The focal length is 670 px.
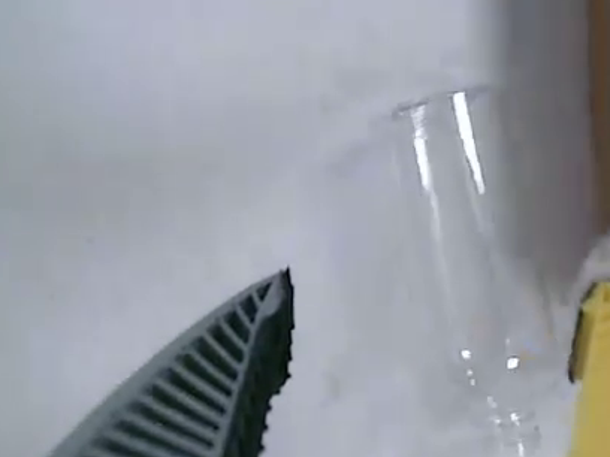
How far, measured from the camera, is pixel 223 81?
24.7 cm

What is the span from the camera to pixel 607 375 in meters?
0.10

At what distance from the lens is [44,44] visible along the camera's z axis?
255 mm

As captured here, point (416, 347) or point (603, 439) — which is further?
point (416, 347)

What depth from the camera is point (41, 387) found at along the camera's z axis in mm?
246

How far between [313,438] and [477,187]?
0.10 meters

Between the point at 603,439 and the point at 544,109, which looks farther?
the point at 544,109

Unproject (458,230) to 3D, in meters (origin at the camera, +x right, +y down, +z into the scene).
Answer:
(0.053, 0.001, 0.233)

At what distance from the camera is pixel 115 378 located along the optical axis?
0.24m

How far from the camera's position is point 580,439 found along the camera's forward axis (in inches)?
3.51

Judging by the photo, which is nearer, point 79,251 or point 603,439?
point 603,439

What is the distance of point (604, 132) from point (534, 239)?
4.3 centimetres

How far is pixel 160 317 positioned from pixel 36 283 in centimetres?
4.7

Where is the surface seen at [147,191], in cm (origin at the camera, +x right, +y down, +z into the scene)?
(-5.7, -1.3, 24.7)

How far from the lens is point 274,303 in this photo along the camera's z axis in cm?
12.2

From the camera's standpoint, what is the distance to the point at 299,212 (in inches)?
9.44

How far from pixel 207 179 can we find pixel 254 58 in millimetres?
48
